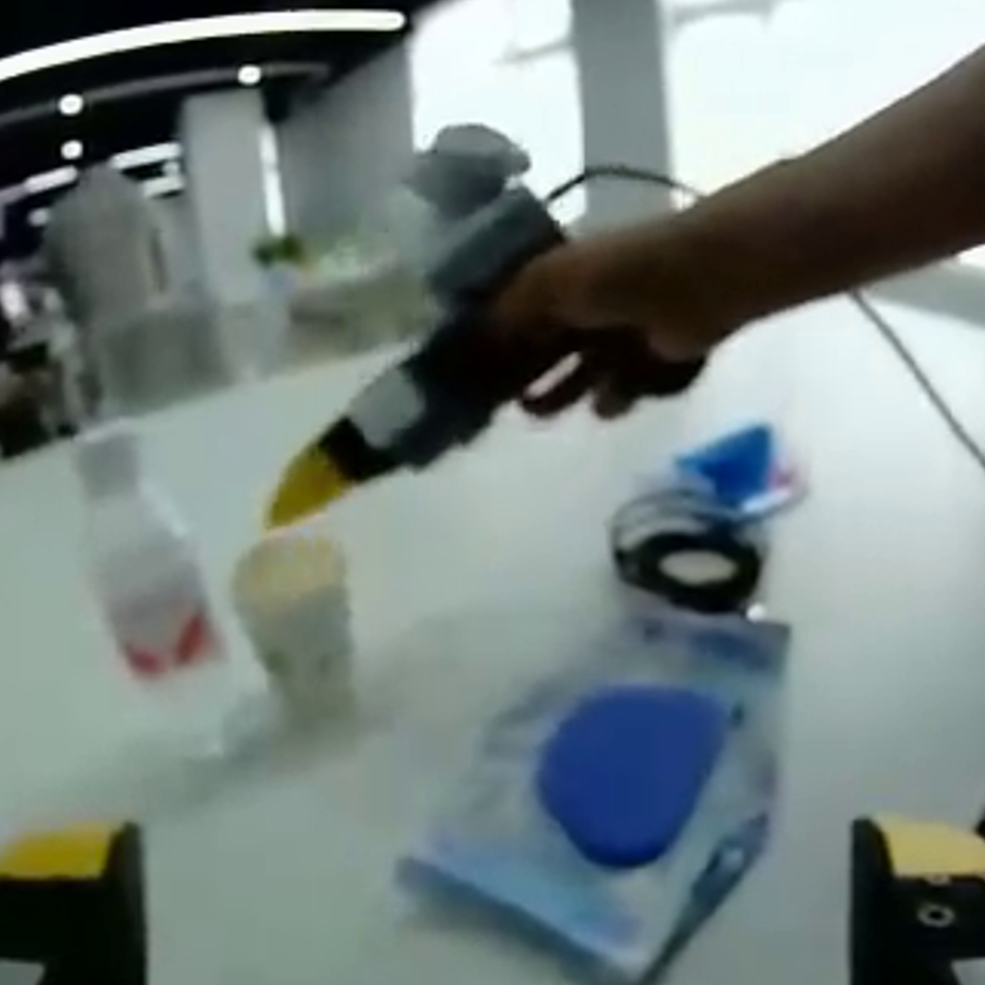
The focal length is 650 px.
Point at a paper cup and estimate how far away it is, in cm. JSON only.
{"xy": [289, 588], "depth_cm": 31.1}
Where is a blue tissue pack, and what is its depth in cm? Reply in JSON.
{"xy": [607, 818], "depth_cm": 25.4}
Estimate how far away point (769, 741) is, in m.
0.290
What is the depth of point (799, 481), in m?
0.552
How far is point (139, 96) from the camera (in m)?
3.847
